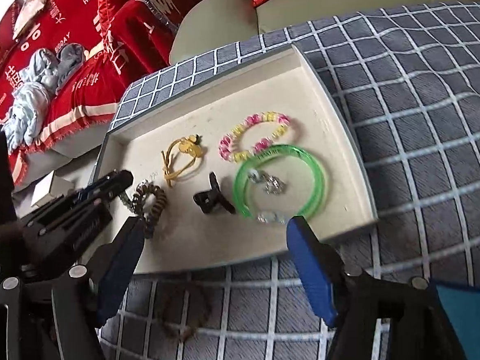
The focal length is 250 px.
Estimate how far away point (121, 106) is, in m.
0.438
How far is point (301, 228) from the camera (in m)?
0.101
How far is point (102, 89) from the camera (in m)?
0.947
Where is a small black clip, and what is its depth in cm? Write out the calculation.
Pixel: (206, 199)
Edges: (199, 206), (222, 193)
Span in pixels = sqrt((222 - 199)^2 + (206 - 193)^2) = 26 px
True span ≈ 2.4 cm
Depth = focal length * true span / span in pixels = 250 * 2.4 / 26 = 23.1 cm
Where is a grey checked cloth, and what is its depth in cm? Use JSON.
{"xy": [415, 120], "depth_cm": 17.1}
